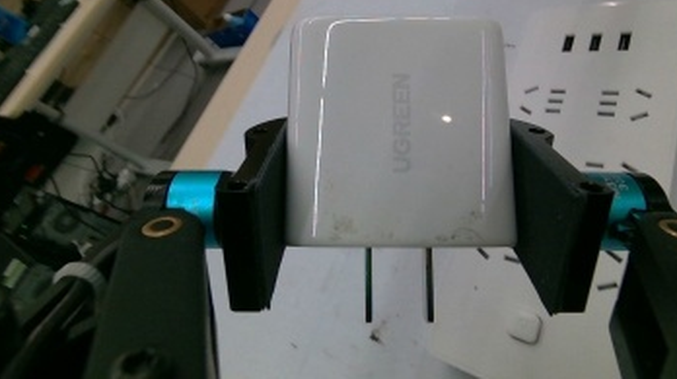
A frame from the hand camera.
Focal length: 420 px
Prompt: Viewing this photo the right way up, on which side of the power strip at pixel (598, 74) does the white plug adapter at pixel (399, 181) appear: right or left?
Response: left

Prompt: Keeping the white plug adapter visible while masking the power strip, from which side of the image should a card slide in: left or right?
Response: right

